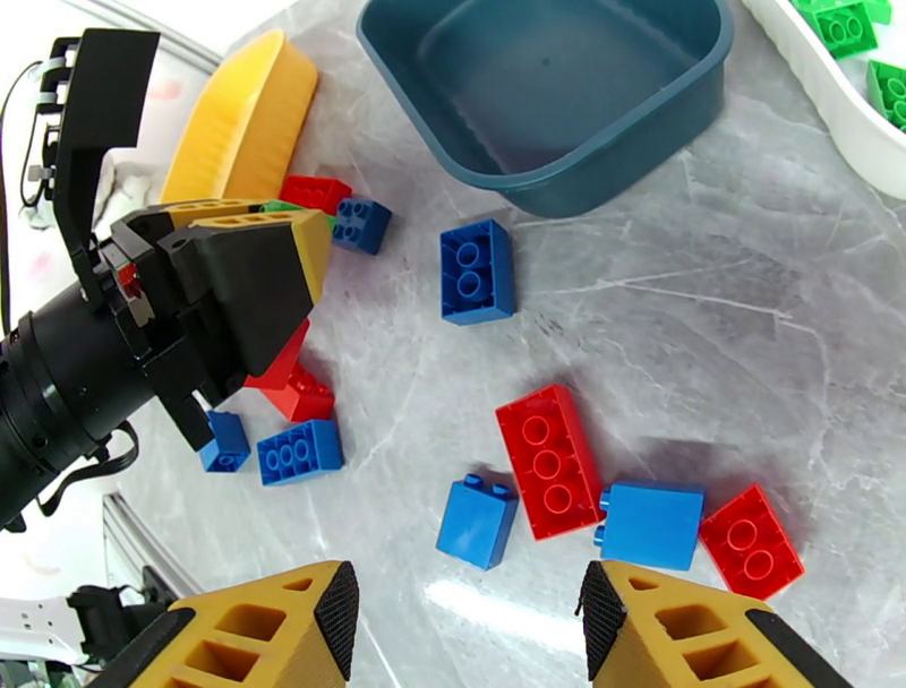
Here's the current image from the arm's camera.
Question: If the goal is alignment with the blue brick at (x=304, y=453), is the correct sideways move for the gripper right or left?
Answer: left

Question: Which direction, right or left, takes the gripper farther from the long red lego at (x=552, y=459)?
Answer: left

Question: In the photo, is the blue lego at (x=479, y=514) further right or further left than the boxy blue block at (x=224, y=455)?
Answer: right

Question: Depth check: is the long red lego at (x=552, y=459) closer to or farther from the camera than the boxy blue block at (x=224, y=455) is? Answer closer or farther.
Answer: closer

